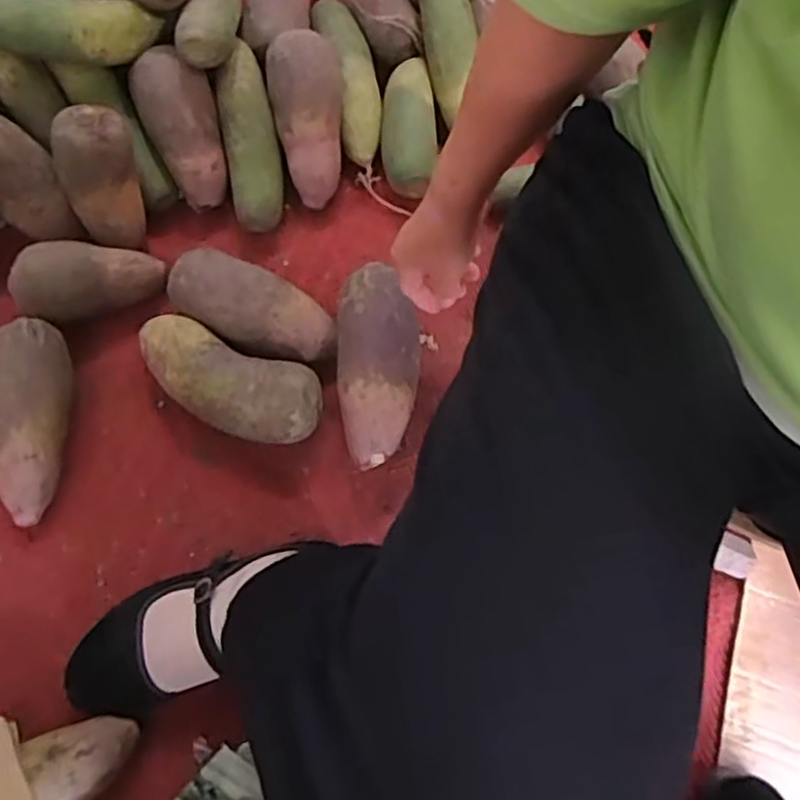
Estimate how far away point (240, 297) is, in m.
0.622
